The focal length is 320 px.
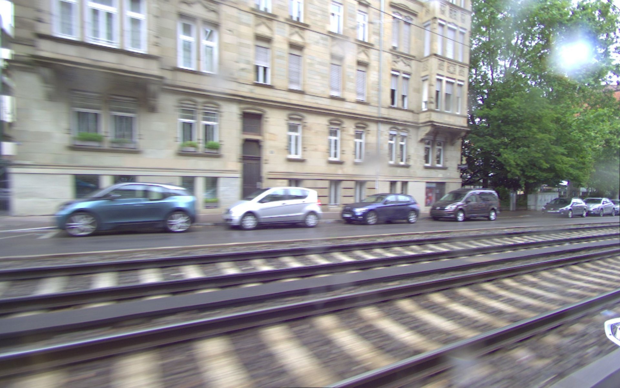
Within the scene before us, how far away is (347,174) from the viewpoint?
1932 centimetres

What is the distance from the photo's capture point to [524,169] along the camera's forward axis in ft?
76.3

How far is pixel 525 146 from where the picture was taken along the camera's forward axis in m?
22.4

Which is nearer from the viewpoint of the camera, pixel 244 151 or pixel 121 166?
pixel 121 166

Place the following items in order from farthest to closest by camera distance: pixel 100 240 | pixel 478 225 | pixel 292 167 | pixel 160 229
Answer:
pixel 292 167 > pixel 478 225 > pixel 160 229 > pixel 100 240

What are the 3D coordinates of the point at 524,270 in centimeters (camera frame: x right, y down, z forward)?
(428, 143, 641)

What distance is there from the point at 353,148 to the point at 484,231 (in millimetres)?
10182

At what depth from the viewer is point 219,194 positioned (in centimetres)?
1542

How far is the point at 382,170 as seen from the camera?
815 inches

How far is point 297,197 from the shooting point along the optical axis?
40.9 feet

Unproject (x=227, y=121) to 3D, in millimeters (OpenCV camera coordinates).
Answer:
(-4130, -3501, 15507)

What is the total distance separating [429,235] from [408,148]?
1291 centimetres

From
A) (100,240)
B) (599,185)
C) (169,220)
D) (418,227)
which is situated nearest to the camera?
(100,240)

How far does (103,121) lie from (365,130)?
13.9 meters

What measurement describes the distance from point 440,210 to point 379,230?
805cm

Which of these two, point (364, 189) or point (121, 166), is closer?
point (121, 166)

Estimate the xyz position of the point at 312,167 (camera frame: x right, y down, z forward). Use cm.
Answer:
(1, -158, 1814)

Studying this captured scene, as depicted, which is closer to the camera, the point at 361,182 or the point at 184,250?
the point at 184,250

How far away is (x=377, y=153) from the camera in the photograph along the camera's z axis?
805 inches

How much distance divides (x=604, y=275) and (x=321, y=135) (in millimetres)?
13940

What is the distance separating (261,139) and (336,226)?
679 cm

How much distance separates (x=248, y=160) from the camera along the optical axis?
16.6 m

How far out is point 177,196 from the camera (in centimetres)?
1037
